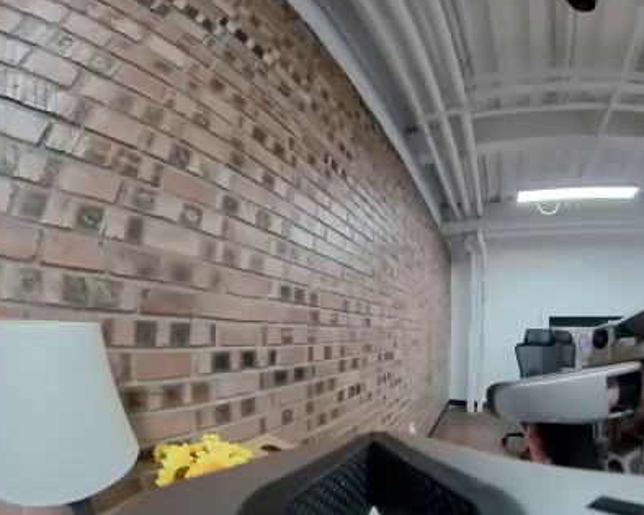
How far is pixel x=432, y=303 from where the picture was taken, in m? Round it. about 2.2 metres
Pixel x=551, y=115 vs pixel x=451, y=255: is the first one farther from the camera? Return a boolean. false
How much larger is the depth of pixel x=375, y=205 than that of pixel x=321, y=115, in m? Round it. about 0.3 metres
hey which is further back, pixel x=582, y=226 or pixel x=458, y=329 pixel x=458, y=329
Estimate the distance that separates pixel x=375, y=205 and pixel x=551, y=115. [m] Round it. about 1.8 metres
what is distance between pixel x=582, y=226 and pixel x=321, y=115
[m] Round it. about 3.1 metres
